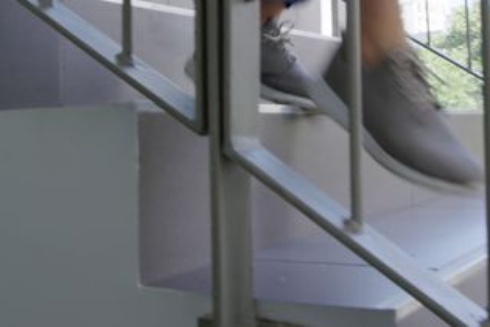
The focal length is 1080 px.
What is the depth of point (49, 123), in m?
1.513
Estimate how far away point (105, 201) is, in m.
1.447
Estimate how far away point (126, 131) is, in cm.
143.8
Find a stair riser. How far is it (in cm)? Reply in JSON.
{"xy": [61, 66], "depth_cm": 180.8}
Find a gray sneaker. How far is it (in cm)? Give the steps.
Location: (402, 122)
Endpoints: (333, 58), (472, 187)
Size in pixels = √((472 - 333)² + (187 - 58)²) = 190 px
Real size ≈ 26.0 cm
Distance = focal length · real size / size in pixels = 1080 · 26.0 / 190 = 147.8 cm
